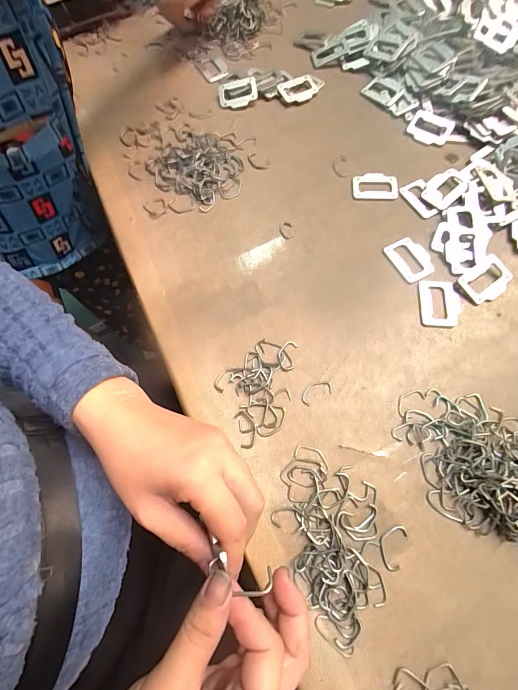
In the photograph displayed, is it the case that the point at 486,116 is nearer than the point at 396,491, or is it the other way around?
the point at 396,491

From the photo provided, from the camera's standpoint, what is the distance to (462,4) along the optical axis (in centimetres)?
49.0

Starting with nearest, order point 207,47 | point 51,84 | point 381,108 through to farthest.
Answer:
point 51,84 → point 381,108 → point 207,47

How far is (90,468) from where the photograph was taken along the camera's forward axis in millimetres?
273

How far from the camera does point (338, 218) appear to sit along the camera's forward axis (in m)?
0.400

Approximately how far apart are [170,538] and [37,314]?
0.191 meters

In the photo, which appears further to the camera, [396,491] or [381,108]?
[381,108]

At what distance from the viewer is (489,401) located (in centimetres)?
31.5

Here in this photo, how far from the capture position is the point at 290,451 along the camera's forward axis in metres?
0.308

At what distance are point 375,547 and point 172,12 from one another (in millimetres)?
699

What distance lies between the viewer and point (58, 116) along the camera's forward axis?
395 millimetres

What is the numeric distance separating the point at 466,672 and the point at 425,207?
1.408 ft

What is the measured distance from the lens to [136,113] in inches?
19.01

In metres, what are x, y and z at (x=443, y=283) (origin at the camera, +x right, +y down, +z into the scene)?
(0.195, -0.065, 0.362)

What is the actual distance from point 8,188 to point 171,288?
229 mm

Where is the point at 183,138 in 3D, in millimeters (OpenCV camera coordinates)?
(-101, -275, 454)

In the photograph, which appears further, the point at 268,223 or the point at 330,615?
the point at 268,223

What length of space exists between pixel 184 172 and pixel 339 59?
0.299 meters

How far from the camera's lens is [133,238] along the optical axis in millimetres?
397

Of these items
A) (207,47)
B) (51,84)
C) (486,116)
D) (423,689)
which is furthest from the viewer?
(207,47)

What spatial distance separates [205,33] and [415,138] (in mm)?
370

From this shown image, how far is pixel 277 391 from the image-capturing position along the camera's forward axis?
12.94 inches

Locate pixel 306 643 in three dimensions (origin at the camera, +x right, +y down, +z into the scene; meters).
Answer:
(0.027, 0.169, 0.193)
